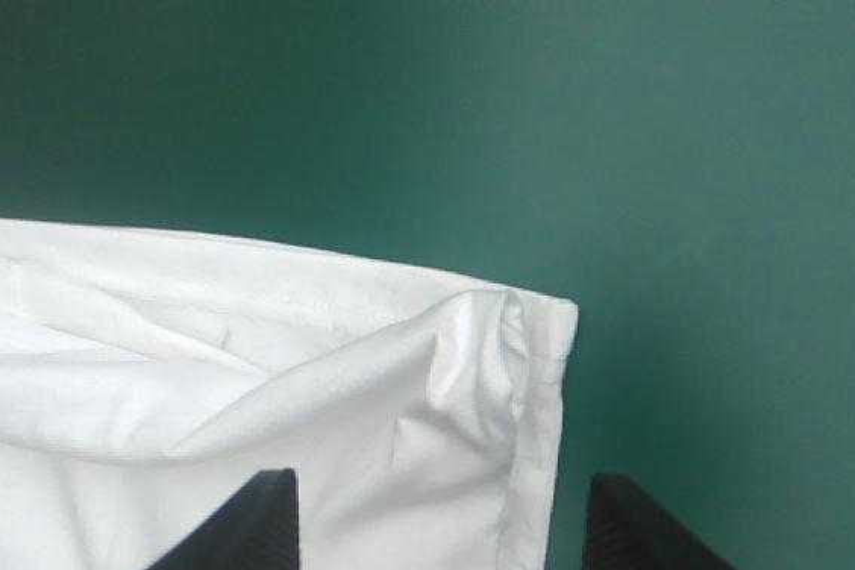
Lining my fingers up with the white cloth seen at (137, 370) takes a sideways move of 9.2 centimeters to the left.
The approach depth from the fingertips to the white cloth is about 10.7 centimeters.
